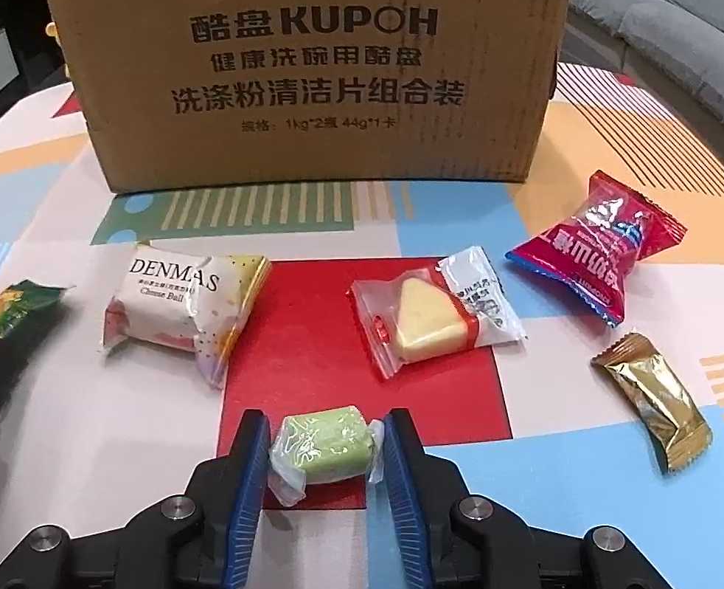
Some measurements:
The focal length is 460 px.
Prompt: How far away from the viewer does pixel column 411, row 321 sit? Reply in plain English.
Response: I'd estimate 159 mm.

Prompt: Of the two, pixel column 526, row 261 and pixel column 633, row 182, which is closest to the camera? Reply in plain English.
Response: The closer one is pixel column 526, row 261.

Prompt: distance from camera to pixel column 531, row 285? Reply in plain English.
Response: Estimated at 186 mm.

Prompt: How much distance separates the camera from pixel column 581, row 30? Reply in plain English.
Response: Somewhere near 1222 mm.

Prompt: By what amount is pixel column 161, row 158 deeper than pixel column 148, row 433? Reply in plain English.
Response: It's 71 mm farther away.

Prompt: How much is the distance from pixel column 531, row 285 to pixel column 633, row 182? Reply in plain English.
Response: I get 138 mm.

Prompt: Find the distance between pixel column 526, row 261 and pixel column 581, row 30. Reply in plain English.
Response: I get 1521 mm.

